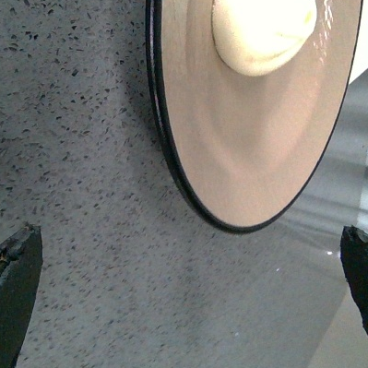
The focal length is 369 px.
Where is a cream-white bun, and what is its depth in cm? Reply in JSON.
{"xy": [265, 11], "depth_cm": 16.0}
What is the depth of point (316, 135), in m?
0.264
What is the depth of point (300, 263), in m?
0.454
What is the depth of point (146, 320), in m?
0.232
